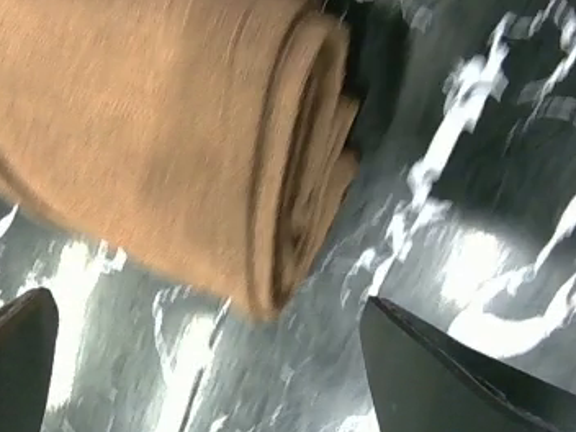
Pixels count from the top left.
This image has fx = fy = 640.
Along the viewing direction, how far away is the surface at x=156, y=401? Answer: It's about 10.0in away.
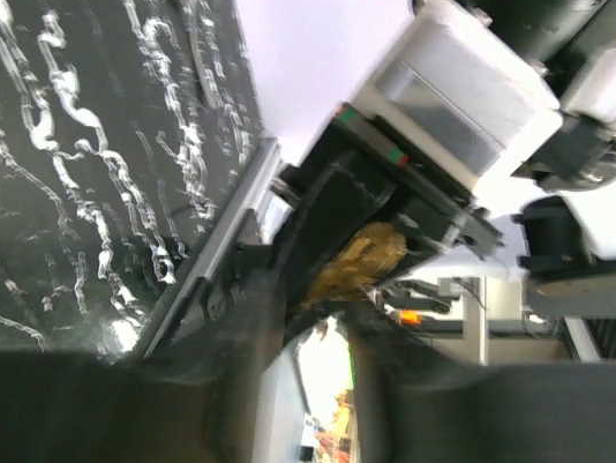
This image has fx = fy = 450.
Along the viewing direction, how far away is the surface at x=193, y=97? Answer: It's about 19.6in away.
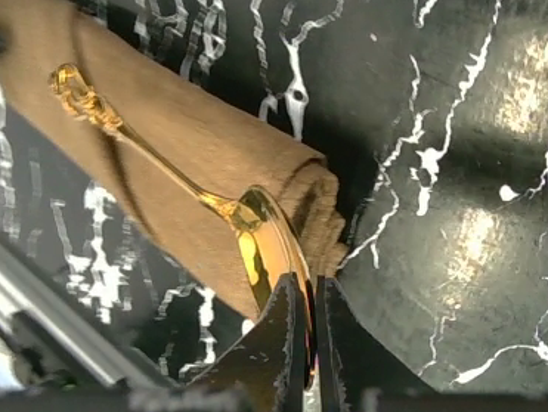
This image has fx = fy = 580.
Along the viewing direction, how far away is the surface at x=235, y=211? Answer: It's about 7.1in away.
